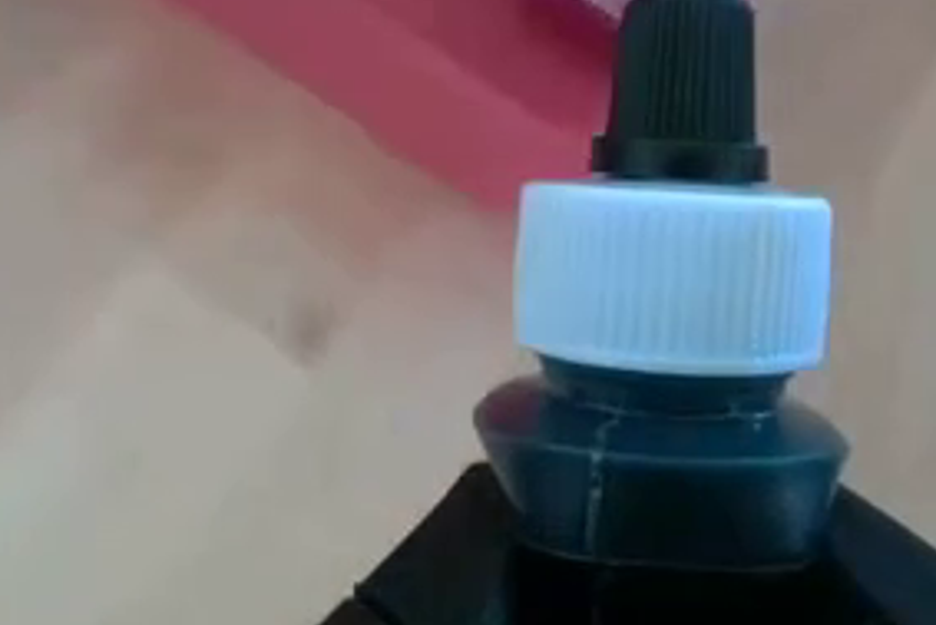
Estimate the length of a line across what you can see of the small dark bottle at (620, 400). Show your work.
Physical size ~ 2.5 cm
Opposite edges: (476, 410), (783, 389)
Size in the image = sqrt((783 - 476)**2 + (410 - 389)**2) = 308 px
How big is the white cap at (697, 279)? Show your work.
Physical size ~ 2.5 cm
Opposite edges: (516, 272), (827, 285)
Size in the image = sqrt((827 - 516)**2 + (285 - 272)**2) = 311 px
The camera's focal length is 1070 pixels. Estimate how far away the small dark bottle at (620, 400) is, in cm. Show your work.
Distance = focal length * physical size / size in the image = 1070 * 2.5 / 308 = 8.7 cm
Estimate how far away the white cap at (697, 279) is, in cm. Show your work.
Distance = focal length * physical size / size in the image = 1070 * 2.5 / 311 = 8.6 cm
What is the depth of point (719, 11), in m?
0.089
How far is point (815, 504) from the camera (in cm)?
8.3
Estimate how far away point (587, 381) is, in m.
0.085
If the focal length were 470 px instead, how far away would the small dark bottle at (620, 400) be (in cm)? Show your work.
Distance = focal length * physical size / size in the image = 470 * 2.5 / 308 = 3.8 cm
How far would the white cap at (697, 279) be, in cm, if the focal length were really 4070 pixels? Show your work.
Distance = focal length * physical size / size in the image = 4070 * 2.5 / 311 = 32.7 cm
